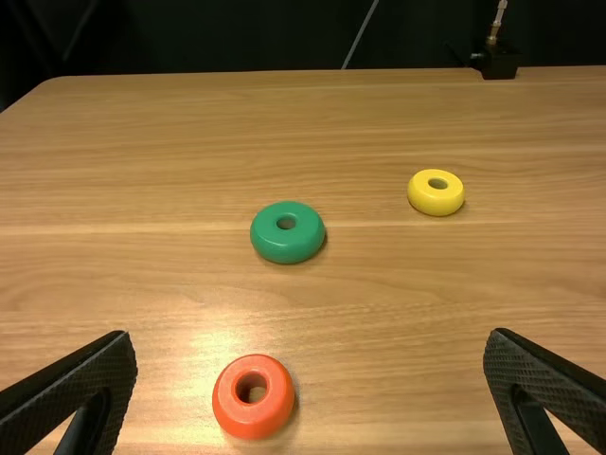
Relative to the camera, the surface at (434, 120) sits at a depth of 44.5 centimetres.
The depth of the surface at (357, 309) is 25.0 centimetres.
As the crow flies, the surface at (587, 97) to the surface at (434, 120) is 22.7 centimetres.
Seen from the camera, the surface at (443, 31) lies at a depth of 57.5 centimetres.
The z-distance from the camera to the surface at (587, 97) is 48.6 centimetres.
